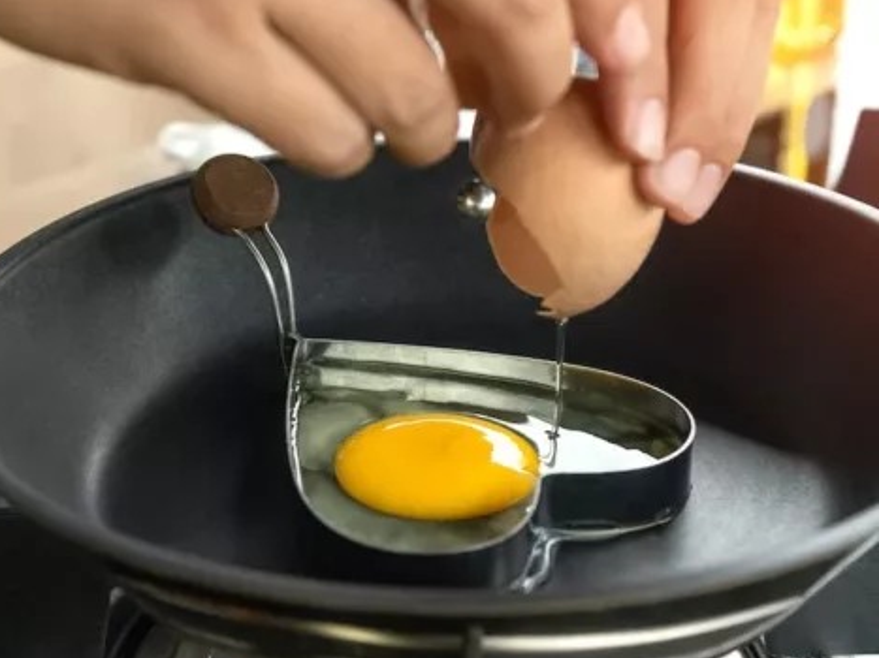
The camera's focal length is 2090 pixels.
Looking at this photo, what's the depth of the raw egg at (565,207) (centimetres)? 44.3 cm
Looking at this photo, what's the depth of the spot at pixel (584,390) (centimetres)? 50.9 cm
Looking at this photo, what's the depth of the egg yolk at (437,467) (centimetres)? 48.3 cm
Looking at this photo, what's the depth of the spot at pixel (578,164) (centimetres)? 43.9 cm
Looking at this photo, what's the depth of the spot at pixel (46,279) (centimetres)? 48.9 cm
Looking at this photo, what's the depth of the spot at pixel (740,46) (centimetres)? 42.8 cm
